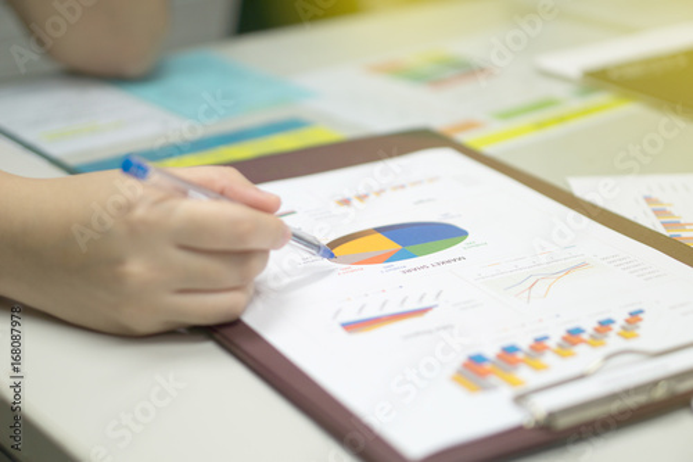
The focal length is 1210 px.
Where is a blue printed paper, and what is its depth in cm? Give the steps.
Position in the image: (211, 88)
Edge pixels: (114, 82), (309, 93)
Size in pixels = √((309 − 114)² + (93 − 82)²) = 195 px
Real size ≈ 16.6 cm
Distance from the camera = focal length × real size ÷ size in pixels = 1210 × 16.6 ÷ 195 = 103.0 cm
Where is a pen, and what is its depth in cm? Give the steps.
Position in the image: (208, 194)
Edge pixels: (125, 161), (333, 253)
Size in pixels = √((333 − 125)² + (253 − 161)²) = 227 px
Real size ≈ 12.1 cm
Distance from the camera = focal length × real size ÷ size in pixels = 1210 × 12.1 ÷ 227 = 64.5 cm
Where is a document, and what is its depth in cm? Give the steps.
Position in the image: (459, 92)
Edge pixels: (295, 81), (628, 100)
Size in pixels = √((628 − 295)² + (100 − 81)²) = 334 px
Real size ≈ 28.1 cm
Distance from the camera = focal length × real size ÷ size in pixels = 1210 × 28.1 ÷ 334 = 101.8 cm
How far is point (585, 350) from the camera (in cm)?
63.5
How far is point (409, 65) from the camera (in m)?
1.09
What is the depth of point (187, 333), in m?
0.67
